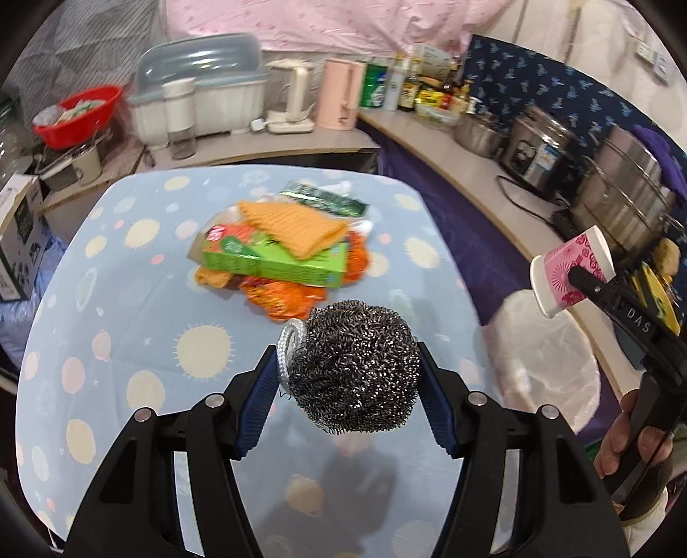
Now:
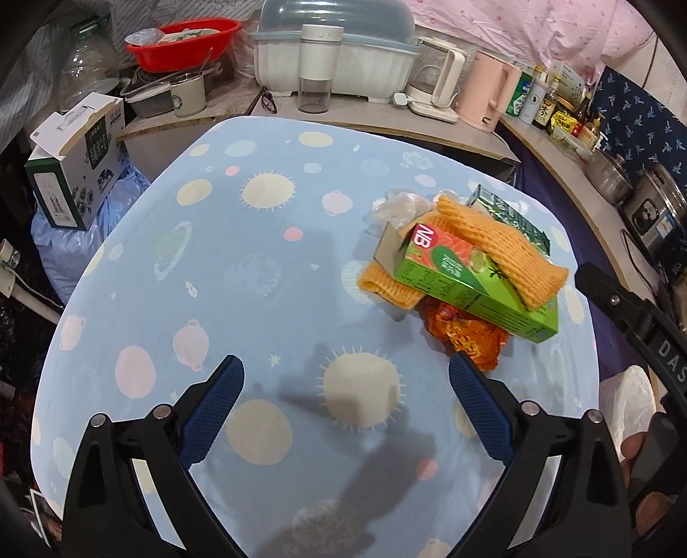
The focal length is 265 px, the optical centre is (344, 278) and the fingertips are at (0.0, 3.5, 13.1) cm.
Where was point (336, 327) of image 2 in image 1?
[184, 313]
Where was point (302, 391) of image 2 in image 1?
[165, 359]
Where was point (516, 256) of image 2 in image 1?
[288, 225]
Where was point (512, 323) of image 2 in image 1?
[299, 276]
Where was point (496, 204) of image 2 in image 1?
[301, 191]
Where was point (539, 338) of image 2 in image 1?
[336, 283]
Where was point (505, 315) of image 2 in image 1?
[288, 270]
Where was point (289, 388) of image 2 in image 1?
[158, 358]
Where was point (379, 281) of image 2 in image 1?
[204, 273]
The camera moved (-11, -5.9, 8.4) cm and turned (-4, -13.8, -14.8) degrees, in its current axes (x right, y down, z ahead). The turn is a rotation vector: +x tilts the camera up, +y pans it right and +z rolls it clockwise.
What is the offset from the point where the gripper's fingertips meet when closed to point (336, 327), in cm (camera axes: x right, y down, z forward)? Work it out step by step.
Same point in image 1: (184, 313)
Lens distortion: too large to triangulate
Estimated depth: about 21.3 cm
Right of the camera = (x - centre x) * depth / focal length = (336 - 344) * 21.3 / 265 = -0.6 cm
Down from the camera = (y - centre y) * depth / focal length = (327 - 278) * 21.3 / 265 = 3.9 cm
Offset = (right, down, depth) - fingertips = (-0.6, 3.9, 21.3) - (0.0, 3.5, 13.1) = (-0.6, 0.4, 8.2) cm
If I closed now, would that point be between the fingertips? no
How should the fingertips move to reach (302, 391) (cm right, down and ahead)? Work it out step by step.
Same point in image 1: (165, 359)
Lens distortion: large, but it mostly cancels out here
With the camera's turn undone = (165, 359) rotated by (4, 13.8, 14.8) degrees = (237, 297)
Disparity in y = 297 - 391 = -94 px
Pixels from centre = 297 - 278 = 19 px
Depth = (focal length * move down - pixels from centre * move ahead) / disparity = (265 * (-5.9) - 19 * 8.4) / (-94) = (-1563.5 - 159.6) / (-94) = -1723.1 / (-94) = 18.3 cm
Right of the camera: about -3.1 cm
Down from the camera: about 8.4 cm
Offset = (right, down, depth) - fingertips = (-3.1, 8.4, 18.3) - (0.0, 3.5, 13.1) = (-3.1, 4.9, 5.2) cm
If I closed now, would that point be between the fingertips? no
